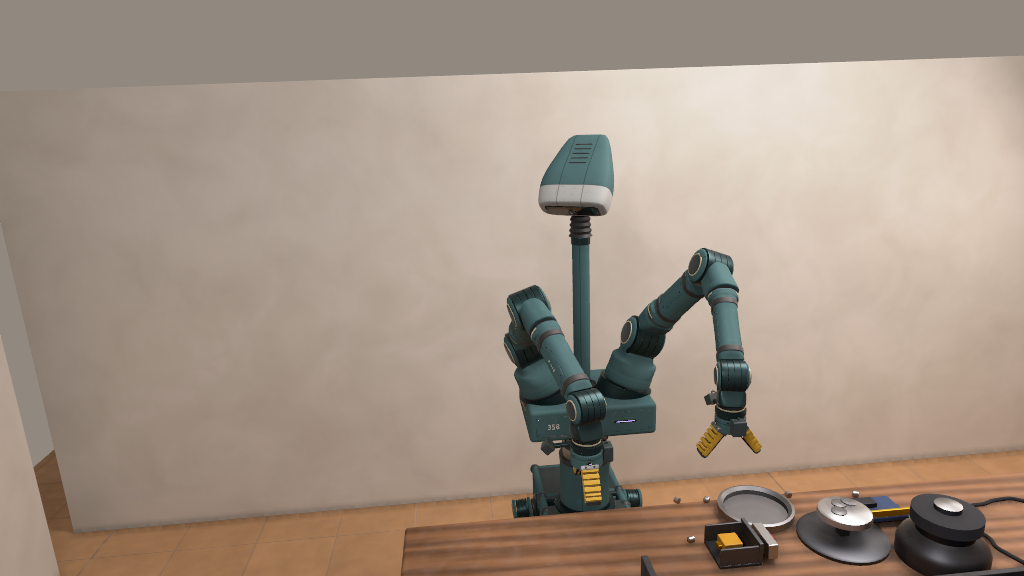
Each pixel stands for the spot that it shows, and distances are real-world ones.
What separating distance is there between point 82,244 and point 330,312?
1006 millimetres

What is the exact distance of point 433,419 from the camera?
3.027 metres

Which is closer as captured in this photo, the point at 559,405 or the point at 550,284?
the point at 559,405

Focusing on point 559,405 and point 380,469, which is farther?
point 380,469

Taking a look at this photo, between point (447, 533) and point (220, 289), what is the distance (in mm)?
1629

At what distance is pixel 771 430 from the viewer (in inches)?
126.42

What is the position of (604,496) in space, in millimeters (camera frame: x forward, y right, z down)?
(2134, 295, 665)

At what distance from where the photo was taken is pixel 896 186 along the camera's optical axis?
116.53 inches

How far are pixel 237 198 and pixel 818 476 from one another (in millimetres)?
2924

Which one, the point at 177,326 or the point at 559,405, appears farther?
the point at 177,326

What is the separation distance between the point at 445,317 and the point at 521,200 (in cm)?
60.4

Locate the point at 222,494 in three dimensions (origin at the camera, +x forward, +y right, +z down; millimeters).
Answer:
(3020, -1308, 933)

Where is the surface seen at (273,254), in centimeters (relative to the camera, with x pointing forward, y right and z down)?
(277.2, -98.9, -13.9)

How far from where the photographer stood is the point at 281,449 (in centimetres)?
299.3

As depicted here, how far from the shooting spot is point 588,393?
4.611 ft

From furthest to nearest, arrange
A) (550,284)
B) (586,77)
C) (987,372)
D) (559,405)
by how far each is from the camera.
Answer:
1. (987,372)
2. (550,284)
3. (586,77)
4. (559,405)

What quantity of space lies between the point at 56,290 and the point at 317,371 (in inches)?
42.71

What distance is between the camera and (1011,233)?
3.071 meters

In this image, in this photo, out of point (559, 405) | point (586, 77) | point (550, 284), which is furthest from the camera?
point (550, 284)

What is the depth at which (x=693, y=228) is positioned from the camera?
114.89 inches

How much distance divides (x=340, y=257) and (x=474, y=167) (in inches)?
26.59

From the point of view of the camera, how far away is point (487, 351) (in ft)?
9.744

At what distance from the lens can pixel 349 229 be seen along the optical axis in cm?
277.6
